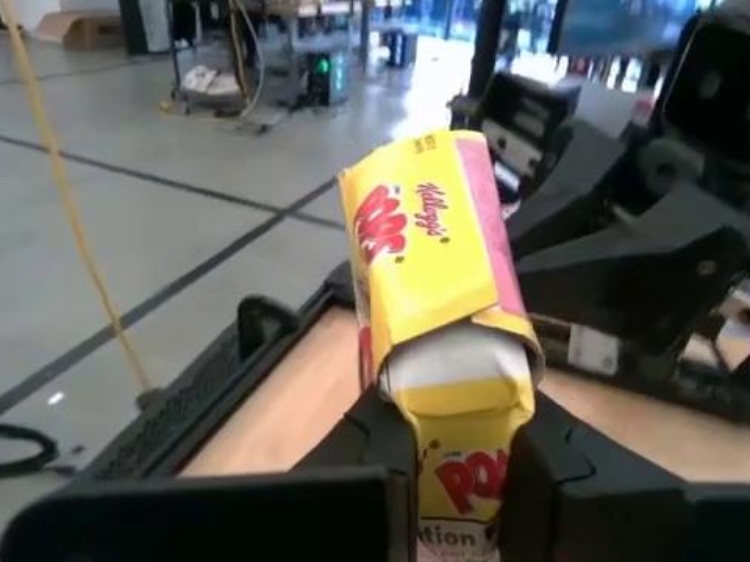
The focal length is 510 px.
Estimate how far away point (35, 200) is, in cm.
264.0
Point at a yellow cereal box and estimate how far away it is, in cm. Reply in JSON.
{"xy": [452, 359], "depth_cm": 7.9}
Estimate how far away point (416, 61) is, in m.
5.374
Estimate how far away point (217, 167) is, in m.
3.235
